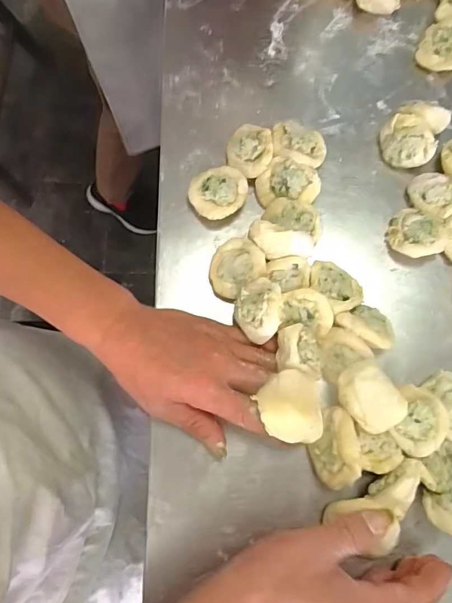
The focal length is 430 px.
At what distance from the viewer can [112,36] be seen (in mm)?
788

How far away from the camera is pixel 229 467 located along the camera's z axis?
0.377 metres

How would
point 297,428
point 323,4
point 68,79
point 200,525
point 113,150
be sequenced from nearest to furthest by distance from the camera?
1. point 297,428
2. point 200,525
3. point 323,4
4. point 113,150
5. point 68,79

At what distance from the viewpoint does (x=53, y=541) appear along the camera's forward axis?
1.299 ft

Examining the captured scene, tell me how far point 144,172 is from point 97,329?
2.899 feet

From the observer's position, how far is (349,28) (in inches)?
18.97

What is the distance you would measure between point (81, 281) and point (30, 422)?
0.160 m

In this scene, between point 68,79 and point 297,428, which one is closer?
point 297,428

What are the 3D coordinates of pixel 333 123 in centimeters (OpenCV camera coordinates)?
(11.3, -18.8, 44.8)

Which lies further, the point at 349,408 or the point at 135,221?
the point at 135,221

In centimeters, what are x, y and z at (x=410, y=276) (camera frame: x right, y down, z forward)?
(17.9, -2.4, 41.4)

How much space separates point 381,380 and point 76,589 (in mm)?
394

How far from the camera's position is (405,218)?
403 mm

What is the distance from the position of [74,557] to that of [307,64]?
58.5 centimetres

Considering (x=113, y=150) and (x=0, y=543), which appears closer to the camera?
(x=0, y=543)

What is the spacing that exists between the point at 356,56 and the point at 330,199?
0.589ft

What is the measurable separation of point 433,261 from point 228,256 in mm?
200

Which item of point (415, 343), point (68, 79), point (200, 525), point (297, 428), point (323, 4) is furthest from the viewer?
point (68, 79)

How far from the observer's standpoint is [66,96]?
4.894 ft

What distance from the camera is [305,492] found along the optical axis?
37.2cm

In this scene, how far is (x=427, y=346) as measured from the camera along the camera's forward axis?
0.401 meters

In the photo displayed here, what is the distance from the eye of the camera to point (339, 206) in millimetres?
433

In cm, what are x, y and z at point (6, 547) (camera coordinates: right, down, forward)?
(-16.4, 18.4, 33.5)
